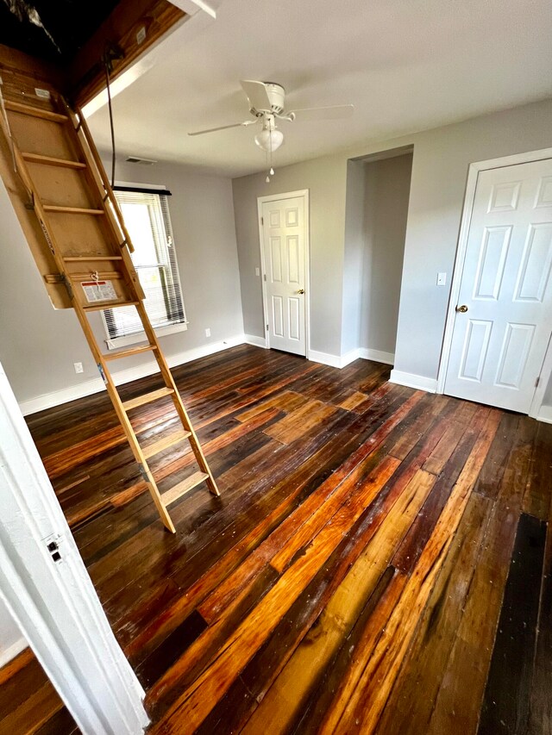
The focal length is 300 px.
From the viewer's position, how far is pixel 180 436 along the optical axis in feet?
6.09

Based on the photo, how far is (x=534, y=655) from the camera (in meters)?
1.18

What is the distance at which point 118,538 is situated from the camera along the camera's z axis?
5.64ft

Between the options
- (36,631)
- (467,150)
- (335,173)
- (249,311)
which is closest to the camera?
(36,631)

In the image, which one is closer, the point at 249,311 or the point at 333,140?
the point at 333,140

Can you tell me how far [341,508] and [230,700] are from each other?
100 centimetres

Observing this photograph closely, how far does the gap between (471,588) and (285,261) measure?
3715 mm

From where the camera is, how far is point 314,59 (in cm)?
158

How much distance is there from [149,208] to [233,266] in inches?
55.8

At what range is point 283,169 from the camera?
12.1 feet

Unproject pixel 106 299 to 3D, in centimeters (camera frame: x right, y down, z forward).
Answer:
(-93, -38, 165)

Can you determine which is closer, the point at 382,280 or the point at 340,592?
the point at 340,592

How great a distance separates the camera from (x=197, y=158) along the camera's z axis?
125 inches

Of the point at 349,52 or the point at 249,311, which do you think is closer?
the point at 349,52

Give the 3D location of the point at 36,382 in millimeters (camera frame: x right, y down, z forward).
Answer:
(-2476, 152, 3104)

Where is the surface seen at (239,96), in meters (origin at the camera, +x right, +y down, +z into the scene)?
(-0.23, -1.73, 1.91)

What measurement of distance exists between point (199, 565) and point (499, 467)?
2090 millimetres

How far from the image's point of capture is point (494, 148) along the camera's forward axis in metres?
2.36

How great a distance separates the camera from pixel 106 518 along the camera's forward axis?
6.07ft

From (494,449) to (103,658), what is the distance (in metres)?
2.62

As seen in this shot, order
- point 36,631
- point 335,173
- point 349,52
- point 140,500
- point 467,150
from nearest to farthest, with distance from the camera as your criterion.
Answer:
point 36,631
point 349,52
point 140,500
point 467,150
point 335,173

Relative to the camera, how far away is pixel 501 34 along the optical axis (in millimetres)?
1425

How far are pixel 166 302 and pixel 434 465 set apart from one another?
351cm
